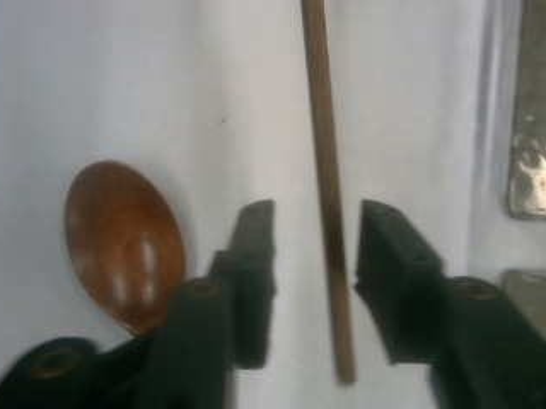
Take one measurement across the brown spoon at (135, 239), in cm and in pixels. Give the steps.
Actual size ≈ 4.0 cm
Edge pixels: (75, 270), (174, 220)
Apparent size = √((174 − 75)² + (270 − 220)²) = 111 px
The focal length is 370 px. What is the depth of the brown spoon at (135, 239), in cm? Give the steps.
Depth = focal length × actual size ÷ apparent size = 370 × 4.0 ÷ 111 = 13.3 cm
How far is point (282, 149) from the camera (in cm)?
17.3
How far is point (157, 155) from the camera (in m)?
0.16
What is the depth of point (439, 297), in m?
0.07
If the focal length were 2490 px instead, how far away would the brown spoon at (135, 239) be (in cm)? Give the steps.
Depth = focal length × actual size ÷ apparent size = 2490 × 4.0 ÷ 111 = 89.7 cm
